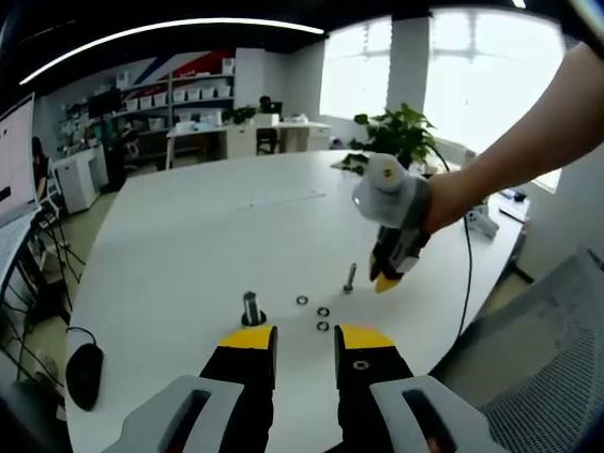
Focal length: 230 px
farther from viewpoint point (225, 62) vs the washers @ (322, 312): point (225, 62)
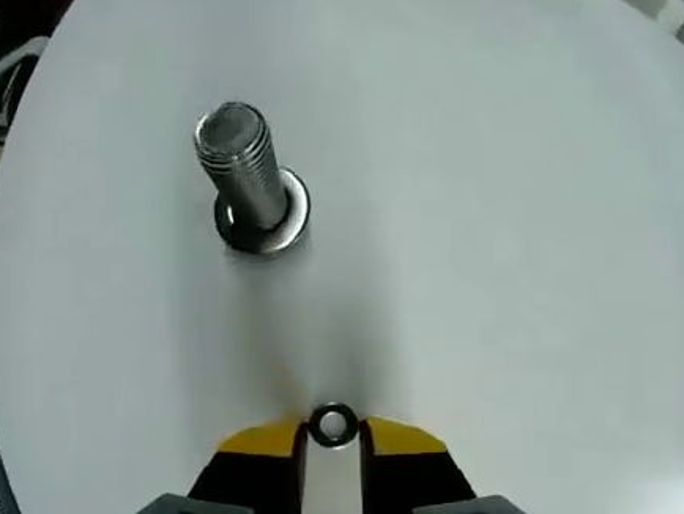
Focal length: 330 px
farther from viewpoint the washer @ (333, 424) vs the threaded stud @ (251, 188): the washer
